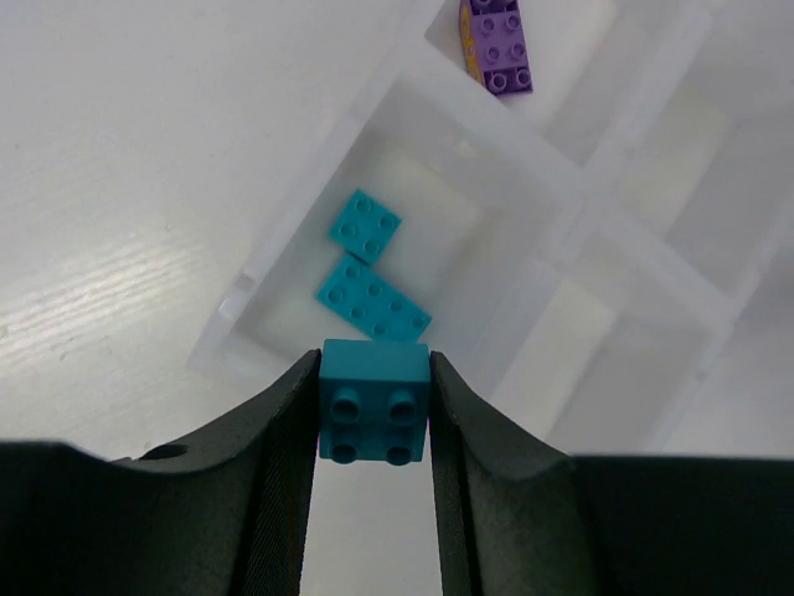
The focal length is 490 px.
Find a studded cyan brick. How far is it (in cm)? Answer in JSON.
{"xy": [374, 419], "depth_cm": 13.2}
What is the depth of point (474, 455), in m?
0.074
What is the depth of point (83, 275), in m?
0.260
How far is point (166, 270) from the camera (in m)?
0.270
